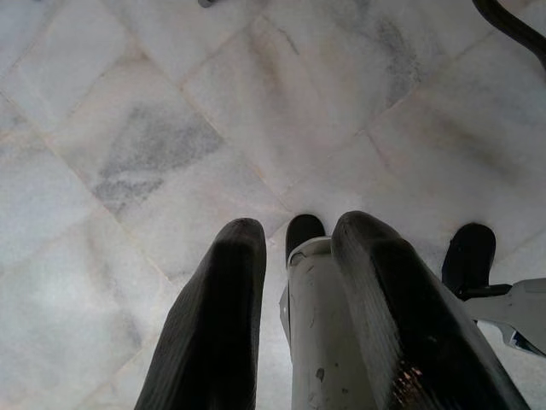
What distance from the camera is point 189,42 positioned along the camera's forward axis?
0.649 meters

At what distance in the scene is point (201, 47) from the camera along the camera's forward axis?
648 mm

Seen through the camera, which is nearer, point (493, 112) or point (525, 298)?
point (525, 298)

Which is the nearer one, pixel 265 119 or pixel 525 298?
pixel 525 298

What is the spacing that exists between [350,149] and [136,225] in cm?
42.0

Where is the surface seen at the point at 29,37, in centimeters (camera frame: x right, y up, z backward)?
(-47.7, 32.7, -67.1)

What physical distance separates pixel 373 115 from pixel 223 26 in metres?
0.324

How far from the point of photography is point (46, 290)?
0.672 metres

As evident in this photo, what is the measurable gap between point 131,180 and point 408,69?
0.547m

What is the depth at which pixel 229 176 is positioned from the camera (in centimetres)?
64.4

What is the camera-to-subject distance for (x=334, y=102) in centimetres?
63.2

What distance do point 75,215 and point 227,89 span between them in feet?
1.234

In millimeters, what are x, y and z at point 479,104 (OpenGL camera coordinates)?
(360, 180, -615)

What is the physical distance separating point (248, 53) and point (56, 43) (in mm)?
374

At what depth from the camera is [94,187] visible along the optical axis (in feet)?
2.169

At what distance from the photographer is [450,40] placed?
2.029 ft

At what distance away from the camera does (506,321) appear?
16.99 inches

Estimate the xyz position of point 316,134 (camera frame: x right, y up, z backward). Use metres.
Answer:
(0.073, 0.130, -0.634)

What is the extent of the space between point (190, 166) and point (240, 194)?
10.6cm

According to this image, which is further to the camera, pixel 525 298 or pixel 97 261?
pixel 97 261

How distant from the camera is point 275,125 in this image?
0.638 metres
